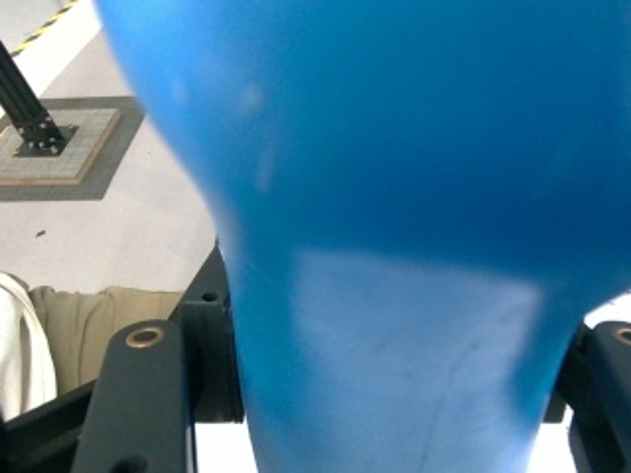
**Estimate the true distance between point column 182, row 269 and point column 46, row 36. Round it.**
Approx. 8 ft.

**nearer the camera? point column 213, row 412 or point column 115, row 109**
Point column 213, row 412.

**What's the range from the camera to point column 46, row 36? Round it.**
Approx. 9 ft.

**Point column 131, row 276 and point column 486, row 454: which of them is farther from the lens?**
Point column 131, row 276.

